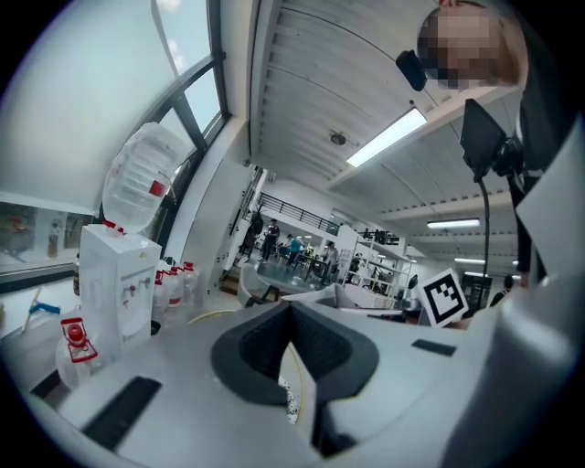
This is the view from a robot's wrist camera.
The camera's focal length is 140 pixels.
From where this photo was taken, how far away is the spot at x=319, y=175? 3.0 meters.
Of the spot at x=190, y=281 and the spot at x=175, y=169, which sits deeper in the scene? The spot at x=190, y=281.
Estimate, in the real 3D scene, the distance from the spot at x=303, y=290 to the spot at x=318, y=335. 3.3 meters.
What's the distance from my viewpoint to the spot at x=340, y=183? 2.7 meters.
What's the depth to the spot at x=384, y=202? 3.0 meters.
